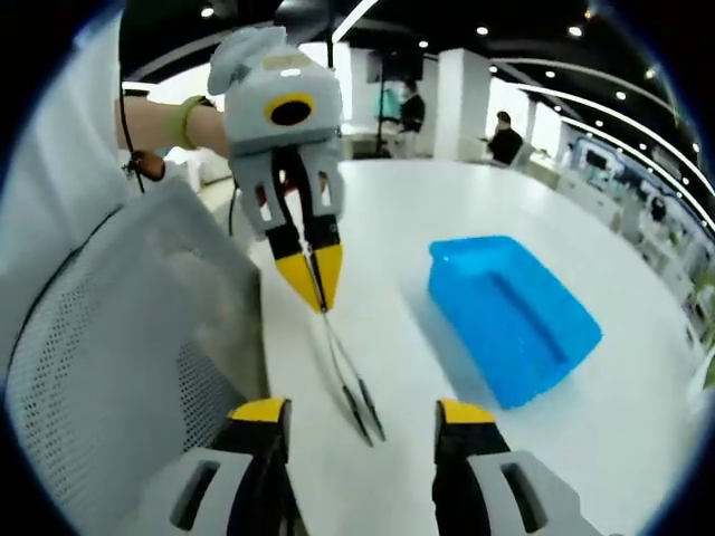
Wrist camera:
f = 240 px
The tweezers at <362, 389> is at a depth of 7 in.
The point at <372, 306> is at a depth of 9 in.
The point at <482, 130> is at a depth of 110 in.
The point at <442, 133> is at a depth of 121 in.
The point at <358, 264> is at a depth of 11 in.
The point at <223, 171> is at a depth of 130 in.
